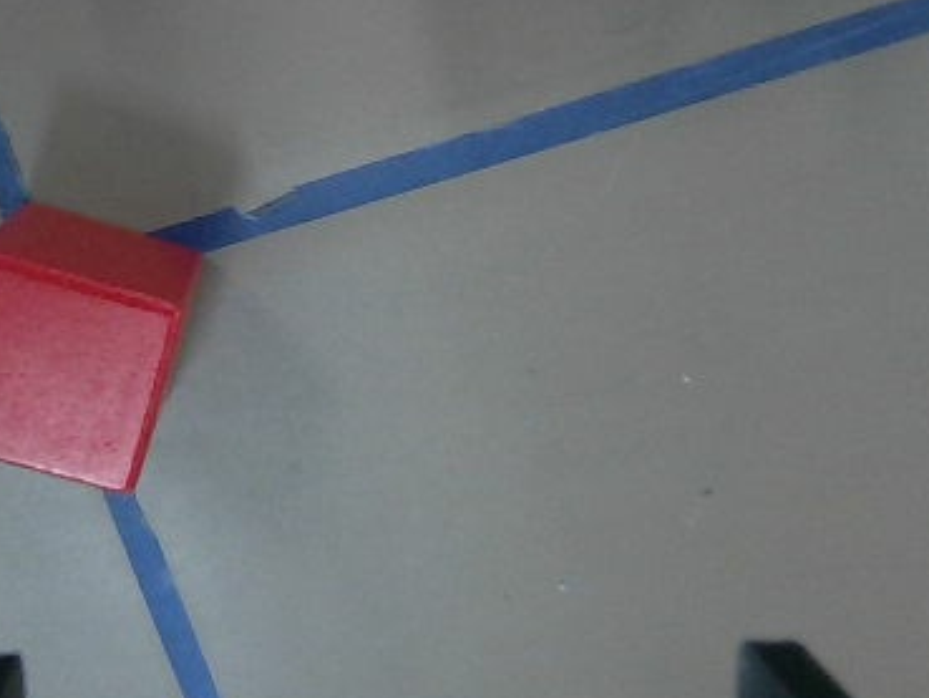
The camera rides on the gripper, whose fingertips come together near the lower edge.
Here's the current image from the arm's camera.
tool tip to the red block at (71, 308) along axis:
10.2 centimeters.
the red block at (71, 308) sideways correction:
6.0 centimeters left.
